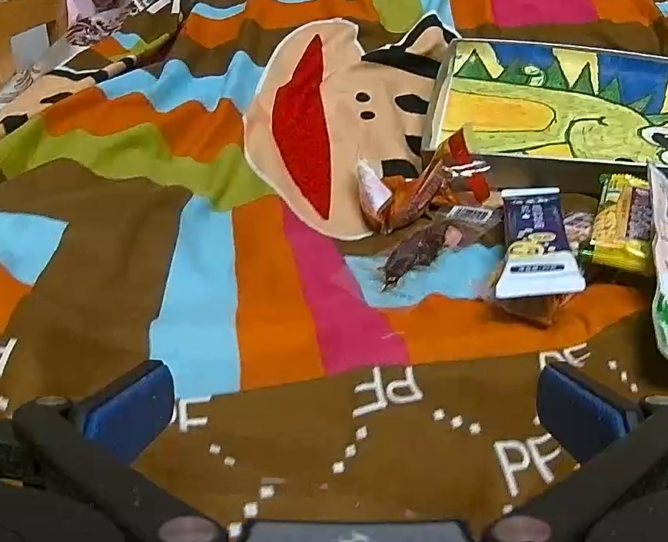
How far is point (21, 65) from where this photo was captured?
0.69 metres

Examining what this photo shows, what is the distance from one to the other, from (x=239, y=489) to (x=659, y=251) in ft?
0.81

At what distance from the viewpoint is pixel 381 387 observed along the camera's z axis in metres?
0.25

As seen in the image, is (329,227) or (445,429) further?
(329,227)

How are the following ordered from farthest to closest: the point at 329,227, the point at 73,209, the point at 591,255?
1. the point at 329,227
2. the point at 73,209
3. the point at 591,255

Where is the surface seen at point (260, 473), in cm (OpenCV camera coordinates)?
(-3.0, 8.3, 22.2)

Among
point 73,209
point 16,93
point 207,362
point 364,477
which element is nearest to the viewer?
point 364,477

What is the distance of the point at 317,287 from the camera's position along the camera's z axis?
32.7cm

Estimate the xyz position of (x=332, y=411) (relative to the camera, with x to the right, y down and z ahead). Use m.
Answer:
(-0.001, 0.062, 0.247)

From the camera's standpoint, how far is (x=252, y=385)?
0.26 meters

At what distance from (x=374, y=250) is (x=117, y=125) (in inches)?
9.69

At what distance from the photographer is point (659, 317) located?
0.26 m

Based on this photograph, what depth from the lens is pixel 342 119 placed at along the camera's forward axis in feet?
1.71

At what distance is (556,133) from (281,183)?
10.68 inches

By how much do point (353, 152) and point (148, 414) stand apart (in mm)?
403

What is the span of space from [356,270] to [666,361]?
19.6 cm

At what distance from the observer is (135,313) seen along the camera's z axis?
304 mm

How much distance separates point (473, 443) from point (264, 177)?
28.8cm

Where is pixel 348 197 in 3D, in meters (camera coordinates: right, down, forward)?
(0.012, -0.059, 0.454)

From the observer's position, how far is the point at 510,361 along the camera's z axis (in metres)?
0.27

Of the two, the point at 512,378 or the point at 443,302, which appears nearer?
the point at 512,378

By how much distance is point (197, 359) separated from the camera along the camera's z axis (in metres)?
0.28

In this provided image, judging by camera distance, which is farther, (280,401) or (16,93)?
(16,93)
